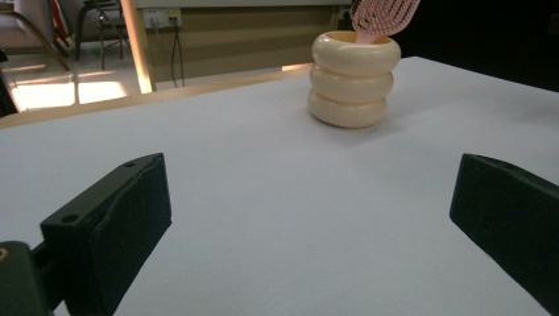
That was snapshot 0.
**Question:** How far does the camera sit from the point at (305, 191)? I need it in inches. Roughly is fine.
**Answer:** 10

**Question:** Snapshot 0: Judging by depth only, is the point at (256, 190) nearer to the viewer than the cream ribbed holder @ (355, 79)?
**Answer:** Yes.

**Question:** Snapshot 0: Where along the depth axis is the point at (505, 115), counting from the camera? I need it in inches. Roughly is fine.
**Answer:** 16

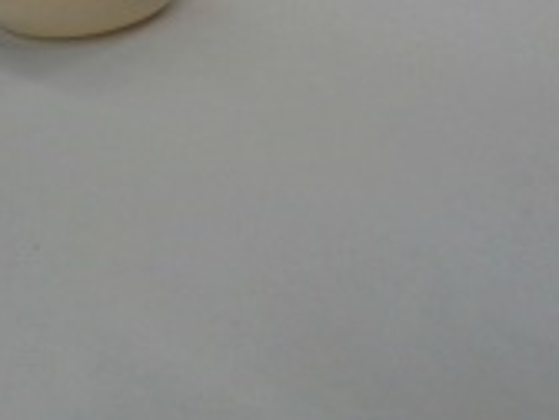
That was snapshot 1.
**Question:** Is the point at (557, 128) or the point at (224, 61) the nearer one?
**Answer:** point at (557, 128)

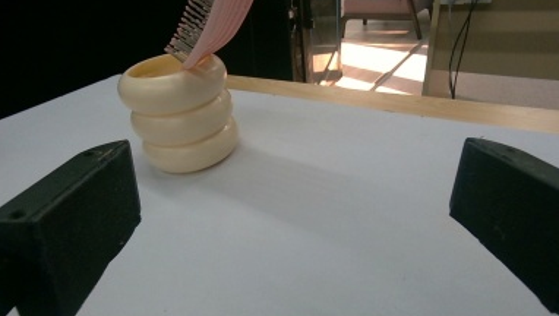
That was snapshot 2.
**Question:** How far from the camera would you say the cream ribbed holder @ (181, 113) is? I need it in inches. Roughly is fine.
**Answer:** 11

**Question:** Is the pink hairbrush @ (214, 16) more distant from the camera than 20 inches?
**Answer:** No.

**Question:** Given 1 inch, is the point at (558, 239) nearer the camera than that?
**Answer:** No.

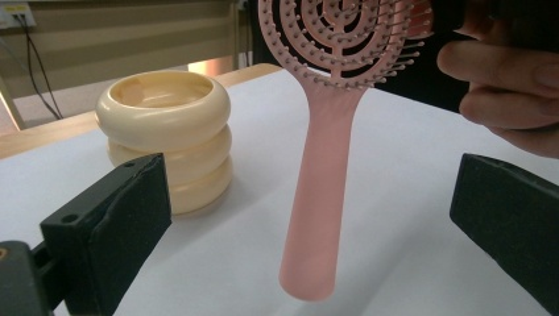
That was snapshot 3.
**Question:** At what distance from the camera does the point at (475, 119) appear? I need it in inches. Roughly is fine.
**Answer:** 6

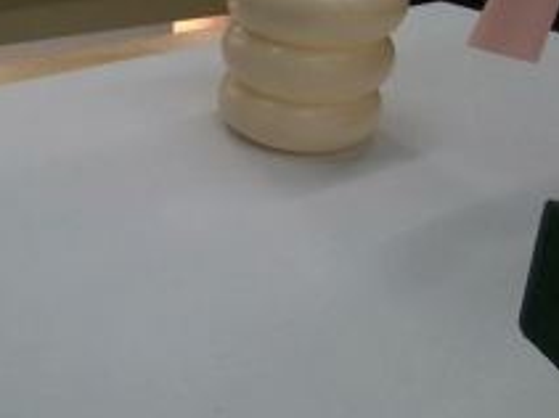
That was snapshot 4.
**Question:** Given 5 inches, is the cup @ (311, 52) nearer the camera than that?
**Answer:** No.

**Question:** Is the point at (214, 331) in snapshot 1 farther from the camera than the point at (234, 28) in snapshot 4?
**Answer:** No.

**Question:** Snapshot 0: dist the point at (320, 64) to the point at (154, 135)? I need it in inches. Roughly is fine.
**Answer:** 8

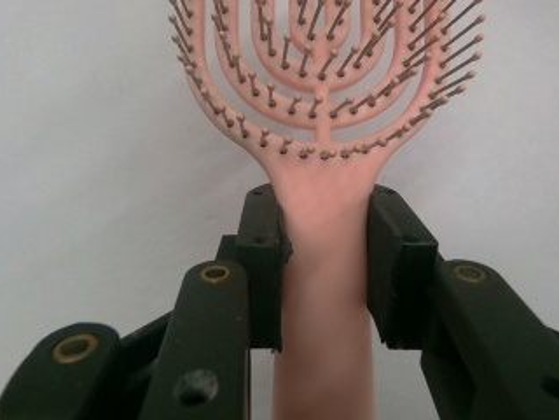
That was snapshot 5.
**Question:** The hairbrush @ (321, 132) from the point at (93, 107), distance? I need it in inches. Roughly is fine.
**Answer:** 5

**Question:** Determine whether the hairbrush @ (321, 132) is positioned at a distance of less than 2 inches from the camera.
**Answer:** No.

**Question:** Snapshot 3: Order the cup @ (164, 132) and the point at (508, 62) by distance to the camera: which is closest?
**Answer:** point at (508, 62)

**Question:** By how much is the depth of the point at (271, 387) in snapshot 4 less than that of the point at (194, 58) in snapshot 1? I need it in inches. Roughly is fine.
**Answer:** 4

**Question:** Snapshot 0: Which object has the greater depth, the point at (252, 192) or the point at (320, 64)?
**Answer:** point at (320, 64)

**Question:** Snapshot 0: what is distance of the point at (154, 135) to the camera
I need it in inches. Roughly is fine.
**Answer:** 13

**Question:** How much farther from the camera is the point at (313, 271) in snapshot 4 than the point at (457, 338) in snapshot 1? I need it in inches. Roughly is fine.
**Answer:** 3

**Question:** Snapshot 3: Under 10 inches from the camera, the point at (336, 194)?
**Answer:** Yes.

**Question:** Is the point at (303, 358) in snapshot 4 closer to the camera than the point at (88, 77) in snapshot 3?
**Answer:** Yes.

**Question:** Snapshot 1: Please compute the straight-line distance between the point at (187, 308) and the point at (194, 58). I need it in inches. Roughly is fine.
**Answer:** 6

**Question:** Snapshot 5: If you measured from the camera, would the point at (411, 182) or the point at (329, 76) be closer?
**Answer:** point at (329, 76)

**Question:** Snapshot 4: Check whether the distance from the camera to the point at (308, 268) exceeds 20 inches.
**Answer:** No.

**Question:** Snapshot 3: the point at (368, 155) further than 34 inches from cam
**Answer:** No.

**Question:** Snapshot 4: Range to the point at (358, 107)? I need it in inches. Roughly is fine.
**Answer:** 14

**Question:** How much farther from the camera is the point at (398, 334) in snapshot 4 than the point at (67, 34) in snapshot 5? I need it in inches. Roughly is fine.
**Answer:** 2

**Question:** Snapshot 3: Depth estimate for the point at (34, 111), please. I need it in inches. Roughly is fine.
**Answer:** 49

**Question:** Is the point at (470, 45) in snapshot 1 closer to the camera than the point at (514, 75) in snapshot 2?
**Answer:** Yes.

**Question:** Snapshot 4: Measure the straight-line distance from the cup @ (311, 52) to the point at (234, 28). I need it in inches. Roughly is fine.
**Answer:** 2

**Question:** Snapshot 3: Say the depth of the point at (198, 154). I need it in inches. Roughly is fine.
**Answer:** 9

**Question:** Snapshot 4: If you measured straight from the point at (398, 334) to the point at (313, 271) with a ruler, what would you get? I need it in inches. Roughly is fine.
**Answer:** 2

